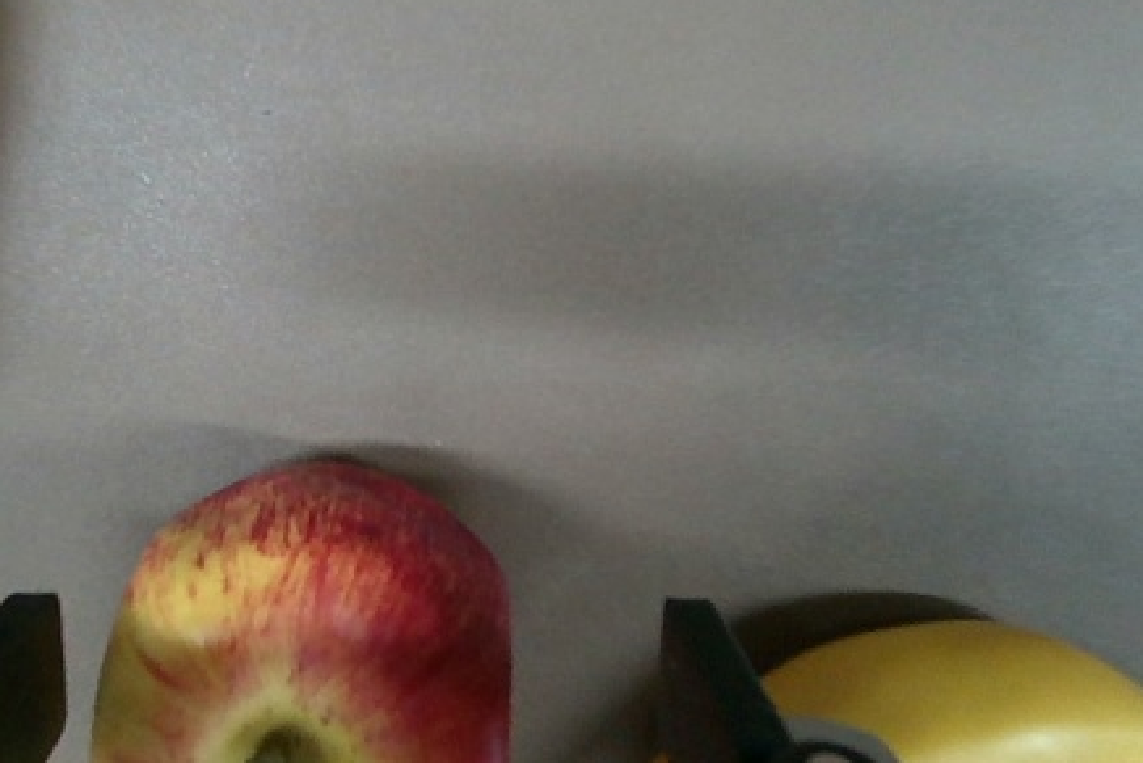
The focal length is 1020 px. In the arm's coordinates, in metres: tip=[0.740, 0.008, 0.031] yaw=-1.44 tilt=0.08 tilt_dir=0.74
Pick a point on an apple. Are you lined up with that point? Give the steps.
Apple: pixel (302, 717)
Where the gripper would land: (361, 654)
Offset right in the image ~ -0.005 m
Offset up in the image ~ 0.002 m
Image right, in the arm's axes = (cos(yaw), sin(yaw)) = (cos(-1.44), sin(-1.44)) = (0.130, -0.991)
Image up, in the arm's axes = (-sin(yaw), cos(yaw)) = (0.991, 0.130)
Move = offset right * image right + offset up * image up = -0.005 * (0.130, -0.991) + 0.002 * (0.991, 0.130) = (0.001, 0.005) m
Goal = tip + move = (0.740, 0.008) + (0.001, 0.005) = (0.741, 0.013) m
Length of the move = sqrt(0.001**2 + 0.005**2) = 0.005 m
Lined up (within 0.02 m)? 0.005 < 0.02, so yes
